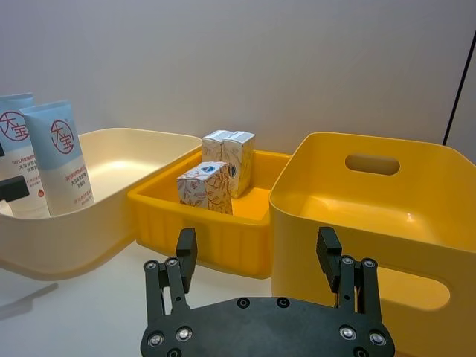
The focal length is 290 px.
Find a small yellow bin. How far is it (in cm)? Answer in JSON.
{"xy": [233, 243], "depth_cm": 31.4}
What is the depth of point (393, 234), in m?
0.421
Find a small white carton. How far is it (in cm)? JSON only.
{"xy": [239, 145], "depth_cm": 45.5}
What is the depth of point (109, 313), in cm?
27.9
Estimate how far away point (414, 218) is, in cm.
45.0
